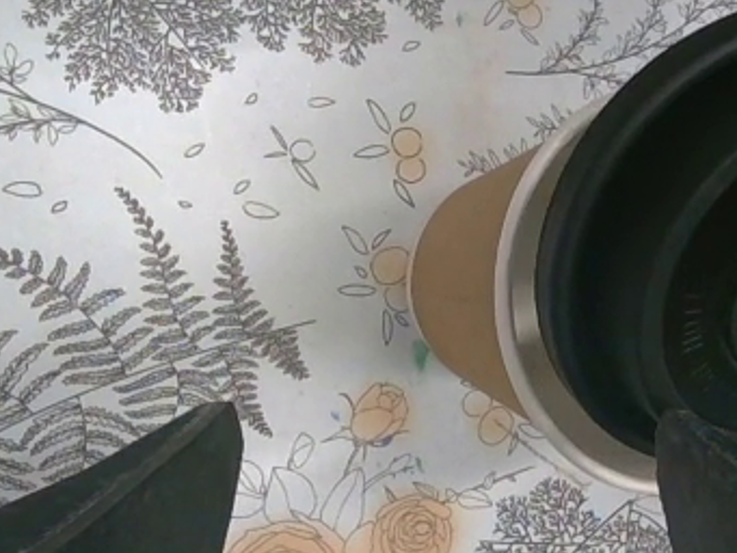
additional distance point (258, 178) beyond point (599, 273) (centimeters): 10.3
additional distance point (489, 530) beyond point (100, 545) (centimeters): 16.8
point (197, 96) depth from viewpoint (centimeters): 23.7
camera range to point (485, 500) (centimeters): 26.2
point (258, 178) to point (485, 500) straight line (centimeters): 12.0
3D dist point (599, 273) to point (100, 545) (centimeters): 8.6
